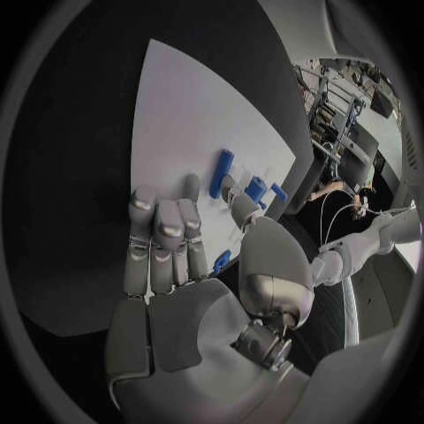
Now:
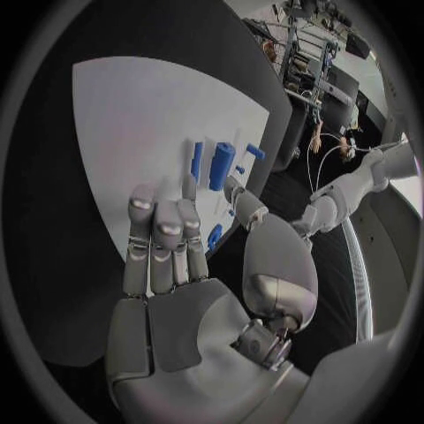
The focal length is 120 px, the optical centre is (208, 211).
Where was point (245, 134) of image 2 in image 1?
[273, 173]
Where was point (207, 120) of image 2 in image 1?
[247, 151]
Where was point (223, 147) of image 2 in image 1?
[257, 181]
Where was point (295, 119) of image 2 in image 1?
[314, 167]
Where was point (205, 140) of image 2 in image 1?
[243, 169]
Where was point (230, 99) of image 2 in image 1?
[270, 138]
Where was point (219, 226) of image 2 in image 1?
[228, 252]
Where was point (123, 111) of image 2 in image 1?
[183, 112]
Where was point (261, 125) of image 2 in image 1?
[287, 168]
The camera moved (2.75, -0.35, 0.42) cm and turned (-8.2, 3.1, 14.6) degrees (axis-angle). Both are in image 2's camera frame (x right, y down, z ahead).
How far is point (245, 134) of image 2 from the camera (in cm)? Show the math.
Same point in image 1: (273, 173)
Lens distortion: too large to triangulate
Depth by eye ≈ 22.5 cm
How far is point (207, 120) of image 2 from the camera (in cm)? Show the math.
Same point in image 1: (247, 151)
Lens distortion: too large to triangulate
Depth by eye ≈ 14.0 cm
